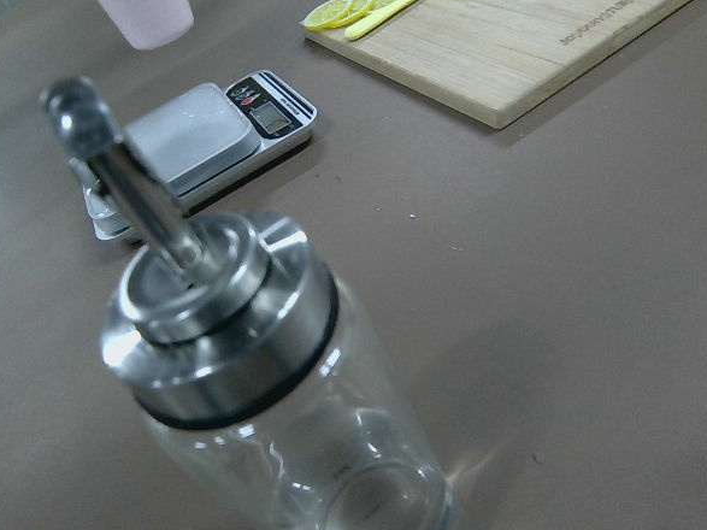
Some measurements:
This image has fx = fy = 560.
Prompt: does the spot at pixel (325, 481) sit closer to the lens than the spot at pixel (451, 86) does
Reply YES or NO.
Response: YES.

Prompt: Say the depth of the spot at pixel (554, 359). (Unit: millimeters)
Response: 265 mm.

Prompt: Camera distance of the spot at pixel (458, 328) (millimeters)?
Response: 295 mm.

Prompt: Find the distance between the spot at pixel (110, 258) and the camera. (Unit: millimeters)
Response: 453 mm.

